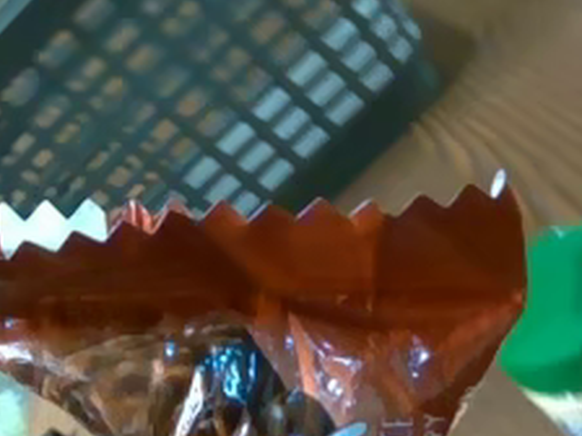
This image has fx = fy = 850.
[request] Which sits closer to the camera, point (417, 92) or point (35, 3), in this frame?
[reply] point (35, 3)
[request] Report the depth value at point (35, 367). I need it in inches.
[reply] 3.5 in
[request] Is point (242, 237) in excess of 7.8 in from the lens?
[reply] no
[request] Estimate the camera's range to point (159, 380). I need it in inches.
[reply] 3.3 in
